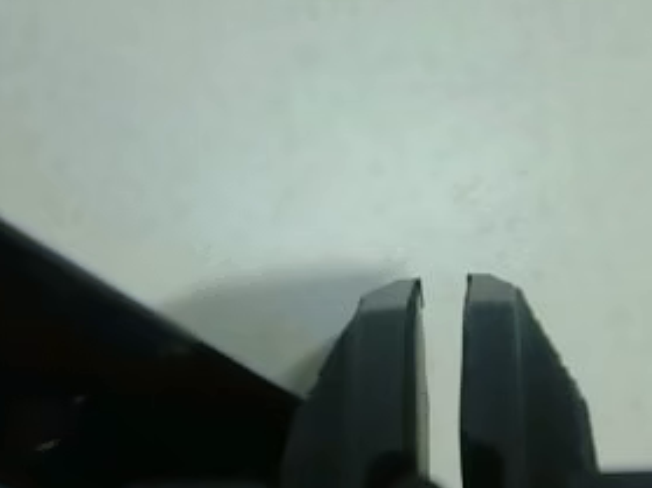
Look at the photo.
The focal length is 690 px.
**What's the distance to point (31, 342) from the camera position? Report lengths in inches.**
3.9 inches

**Estimate depth: point (57, 388). Report lengths in inches.**
4.0 inches

**How much is the distance from point (246, 166) to point (311, 337)? Report lengths in inches.**
1.2 inches

**Point (283, 1) is how far from the camera? Report lengths in inches.**
4.5 inches

